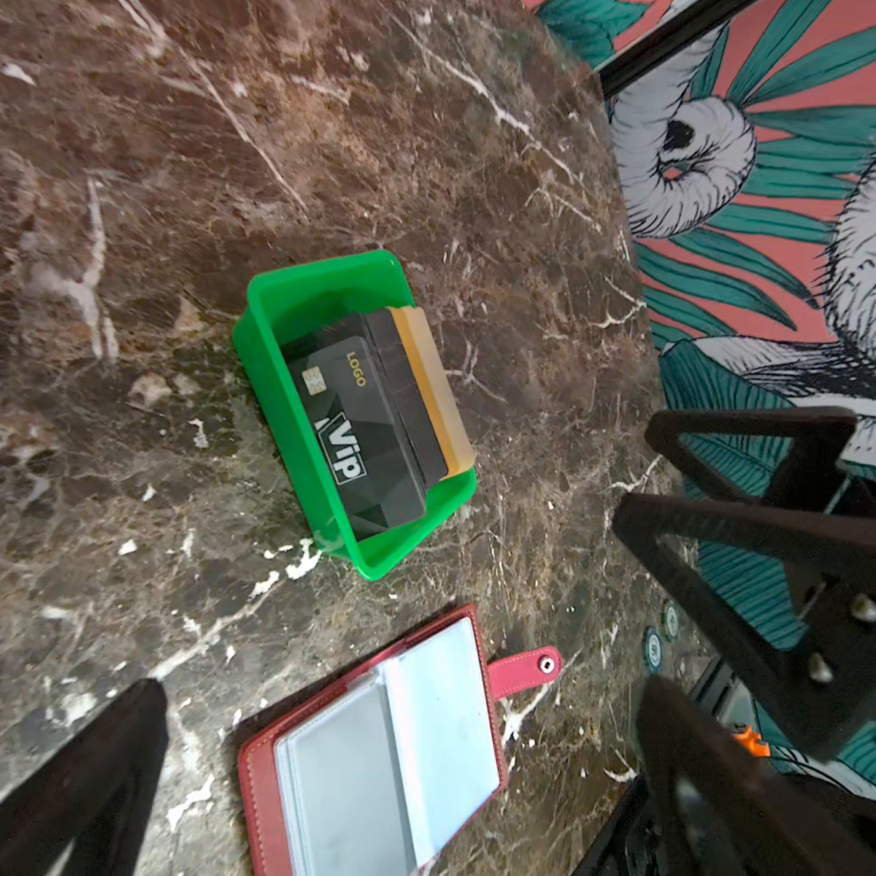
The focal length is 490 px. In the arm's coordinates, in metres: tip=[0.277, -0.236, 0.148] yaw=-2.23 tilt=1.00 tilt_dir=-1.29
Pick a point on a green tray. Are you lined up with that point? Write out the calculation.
Green tray: at (305, 296)
Where the gripper would land if lowered straight down: (152, 642)
Error right in the picture ≈ 0.039 m
Error up in the picture ≈ 0.140 m
Picture right, in the arm's axes = (cos(yaw), sin(yaw)) = (cos(-2.23), sin(-2.23)) = (-0.612, -0.790)
Picture up, in the arm's axes = (-sin(yaw), cos(yaw)) = (0.790, -0.612)
Move = error right × picture right + error up × picture up = 0.039 × (-0.612, -0.790) + 0.140 × (0.790, -0.612) = (0.087, -0.116) m
New position = tip + move = (0.277, -0.236) + (0.087, -0.116) = (0.364, -0.352) m
Length of the move = √(0.087² + (-0.116)²) = 0.145 m
Lined up (within 0.02 m)? 0.145 ≥ 0.02, so no
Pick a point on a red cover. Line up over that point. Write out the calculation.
Red cover: at (257, 752)
Where the gripper would land if lowered straight down: (152, 642)
Error right in the picture ≈ 0.043 m
Error up in the picture ≈ -0.043 m
Picture right, in the arm's axes = (cos(yaw), sin(yaw)) = (cos(-2.23), sin(-2.23)) = (-0.612, -0.790)
Picture up, in the arm's axes = (-sin(yaw), cos(yaw)) = (0.790, -0.612)
Move = error right × picture right + error up × picture up = 0.043 × (-0.612, -0.790) + (-0.043) × (0.790, -0.612) = (-0.060, -0.008) m
New position = tip + move = (0.277, -0.236) + (-0.060, -0.008) = (0.217, -0.244) m
Length of the move = √((-0.060)² + (-0.008)²) = 0.061 m
Already lined up (within 0.02 m)? 0.061 ≥ 0.02, so no
